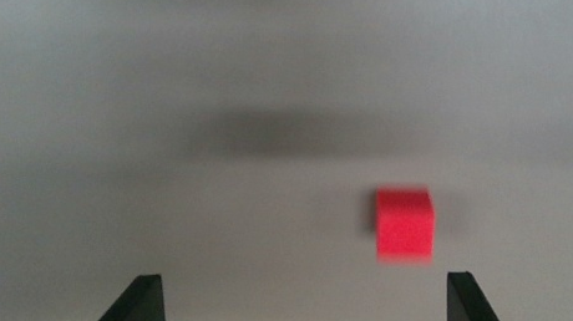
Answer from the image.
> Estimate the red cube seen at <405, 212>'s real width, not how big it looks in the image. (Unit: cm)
Maybe 3.5 cm.
